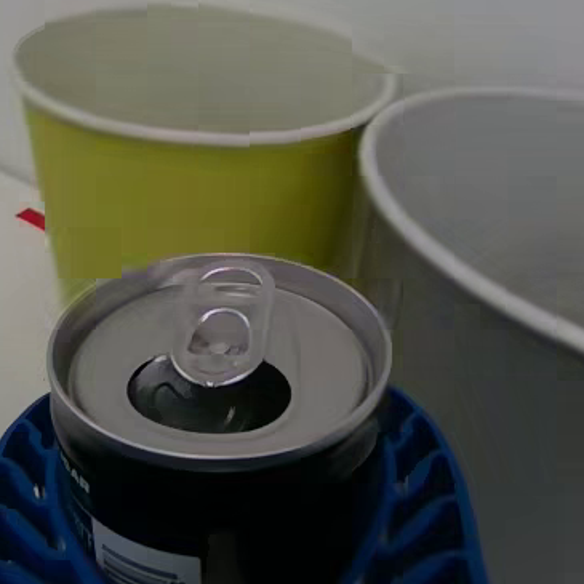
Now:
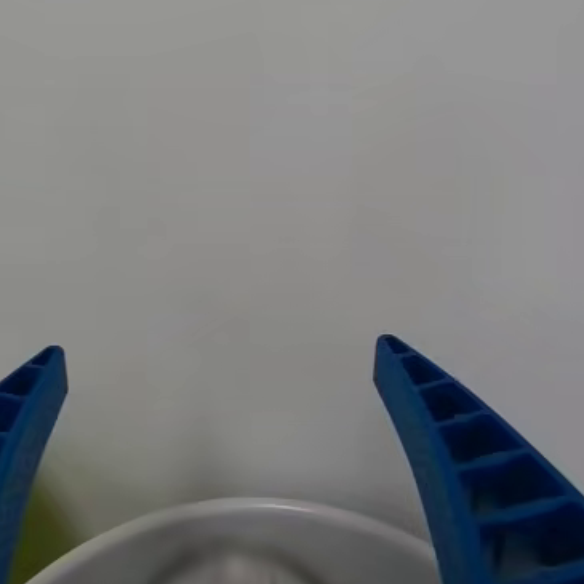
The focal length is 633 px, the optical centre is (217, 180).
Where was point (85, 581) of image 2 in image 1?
[465, 107]
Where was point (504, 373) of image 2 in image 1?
out of view
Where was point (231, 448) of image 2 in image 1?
[566, 65]
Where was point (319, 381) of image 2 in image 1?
out of view
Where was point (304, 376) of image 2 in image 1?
out of view
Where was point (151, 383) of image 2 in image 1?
[514, 8]
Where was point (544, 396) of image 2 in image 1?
out of view
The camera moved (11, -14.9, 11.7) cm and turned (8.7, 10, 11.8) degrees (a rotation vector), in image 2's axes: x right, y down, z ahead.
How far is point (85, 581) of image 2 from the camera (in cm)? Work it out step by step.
In image 1: (465, 107)
Lens distortion: too large to triangulate
Estimated depth ~ 22.1 cm
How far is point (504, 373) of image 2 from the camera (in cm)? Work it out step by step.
In image 1: out of view, so can't triangulate
Estimated depth ~ 22.9 cm
